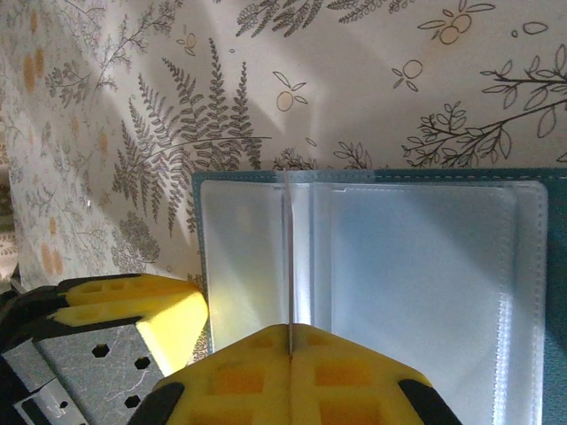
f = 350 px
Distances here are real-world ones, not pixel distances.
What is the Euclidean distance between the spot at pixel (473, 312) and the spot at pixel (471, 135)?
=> 4.9 cm
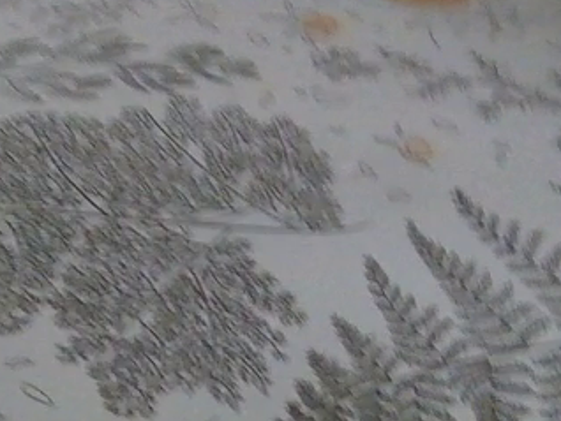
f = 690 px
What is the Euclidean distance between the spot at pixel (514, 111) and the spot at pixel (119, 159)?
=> 12.6 cm
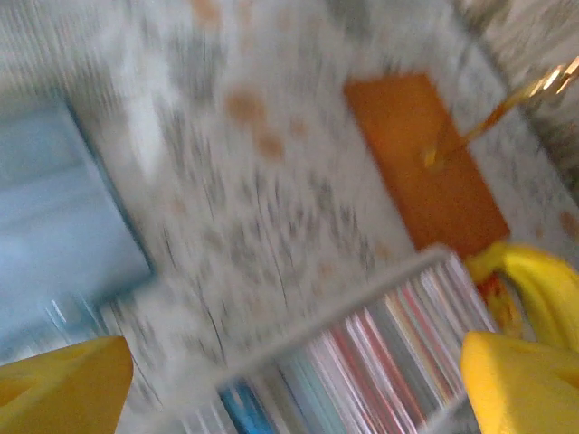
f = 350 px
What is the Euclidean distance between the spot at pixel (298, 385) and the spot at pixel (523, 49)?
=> 53.9 cm
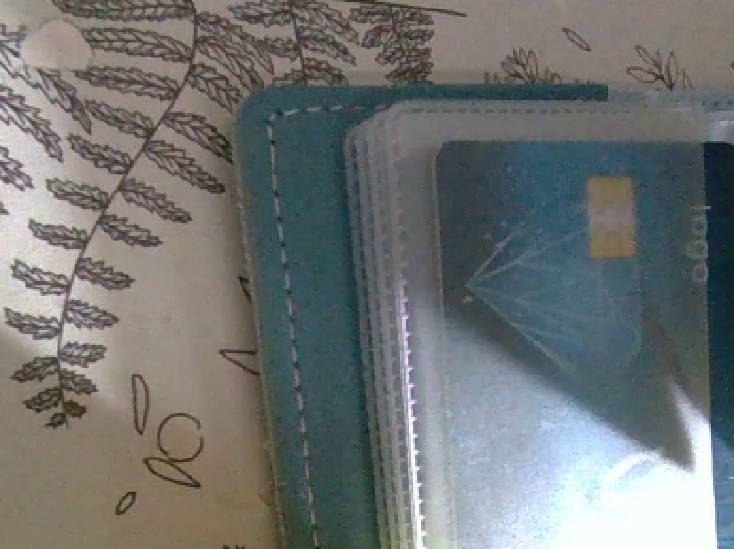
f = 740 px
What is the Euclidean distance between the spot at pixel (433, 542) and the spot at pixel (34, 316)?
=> 5.4 cm
